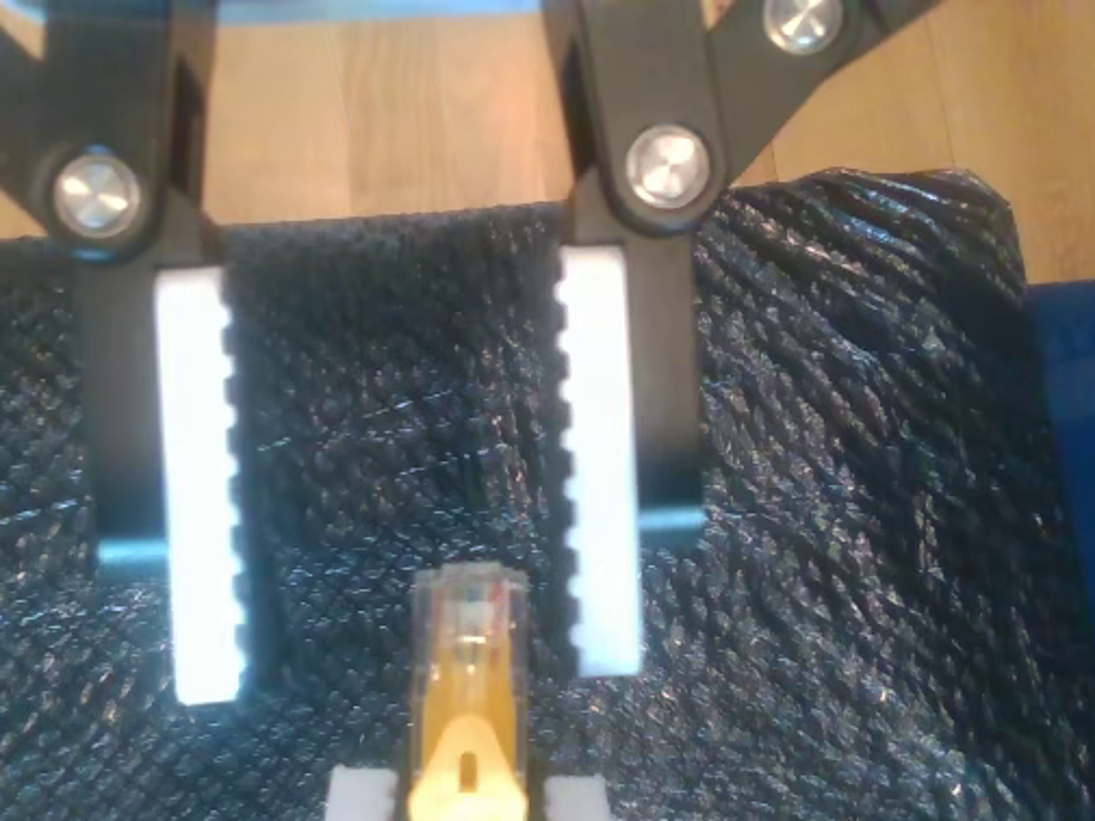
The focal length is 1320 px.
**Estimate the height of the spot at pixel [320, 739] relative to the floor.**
88 mm

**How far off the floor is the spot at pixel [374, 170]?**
0 mm

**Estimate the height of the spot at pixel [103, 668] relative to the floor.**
90 mm

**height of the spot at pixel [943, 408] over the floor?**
94 mm

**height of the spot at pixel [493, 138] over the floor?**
0 mm

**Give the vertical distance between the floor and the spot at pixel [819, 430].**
95 mm

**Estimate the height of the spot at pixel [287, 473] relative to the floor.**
97 mm

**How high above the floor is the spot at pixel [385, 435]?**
98 mm

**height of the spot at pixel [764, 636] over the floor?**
90 mm

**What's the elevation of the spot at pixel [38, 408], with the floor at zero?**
100 mm

